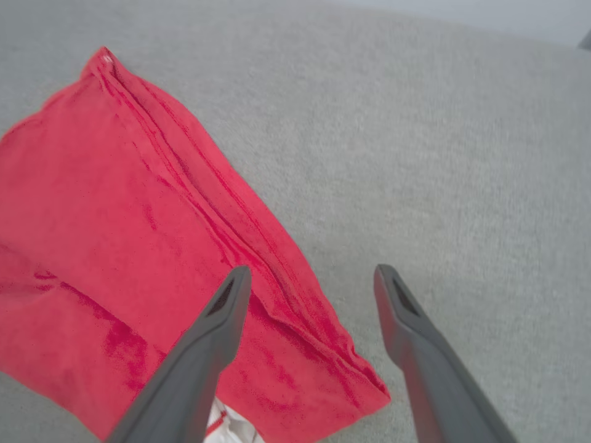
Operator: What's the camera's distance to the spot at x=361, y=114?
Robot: 0.252 metres
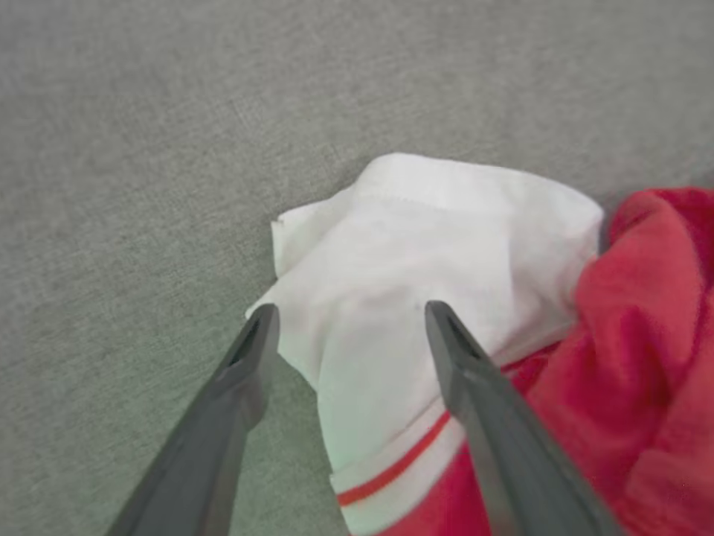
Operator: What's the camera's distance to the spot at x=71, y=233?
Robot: 0.120 metres
